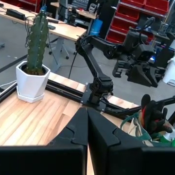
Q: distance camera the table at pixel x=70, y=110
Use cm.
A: 72 centimeters from the camera.
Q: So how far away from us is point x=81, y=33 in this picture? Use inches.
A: Point x=81, y=33 sits about 88 inches away.
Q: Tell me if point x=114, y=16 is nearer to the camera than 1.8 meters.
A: No.
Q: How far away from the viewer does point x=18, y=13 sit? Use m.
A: Maybe 1.97 meters.
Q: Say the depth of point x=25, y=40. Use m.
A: Looks like 3.47 meters.
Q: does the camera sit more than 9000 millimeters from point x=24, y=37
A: No.
